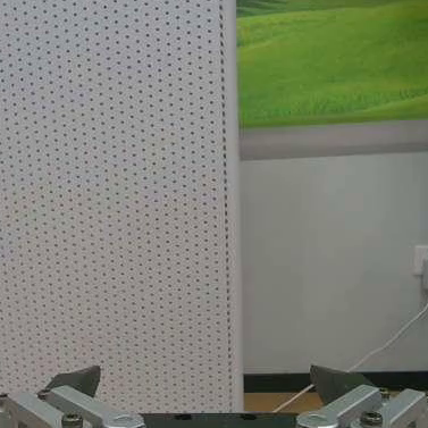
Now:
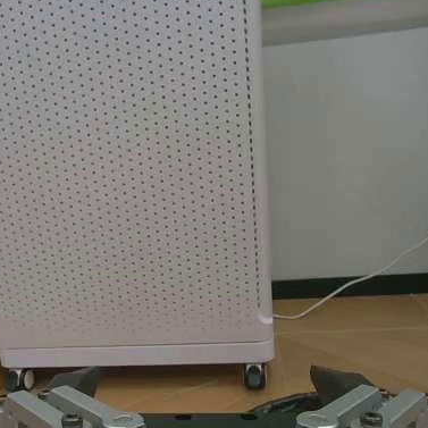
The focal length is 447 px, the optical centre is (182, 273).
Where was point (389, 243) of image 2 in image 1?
[356, 343]
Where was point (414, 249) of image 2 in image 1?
[379, 349]
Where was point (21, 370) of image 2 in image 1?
out of view
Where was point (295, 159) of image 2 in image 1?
[269, 263]
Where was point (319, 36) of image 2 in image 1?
[292, 156]
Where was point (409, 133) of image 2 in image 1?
[372, 244]
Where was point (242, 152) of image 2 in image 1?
[219, 286]
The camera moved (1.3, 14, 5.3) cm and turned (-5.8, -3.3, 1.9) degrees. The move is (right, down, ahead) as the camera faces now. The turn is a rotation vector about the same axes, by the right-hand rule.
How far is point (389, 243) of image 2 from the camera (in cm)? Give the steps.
Same point in image 1: (356, 343)
Lens distortion: small
With the camera's turn undone = (356, 343) rotated by (5.8, 3.3, -1.9) degrees = (386, 292)
Disparity in y = 292 - 243 = 49 px
Pixels from centre = 292 - 273 = 19 px
Depth = (focal length * move down - pixels from centre * move ahead) / disparity = (447 * 14 - 19 * 5.3) / 49 = (6258 - 100.7) / 49 = 6157.3 / 49 = 125.7 cm
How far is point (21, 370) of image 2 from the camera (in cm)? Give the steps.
Same point in image 1: out of view, so can't triangulate
Depth: about 91.0 cm
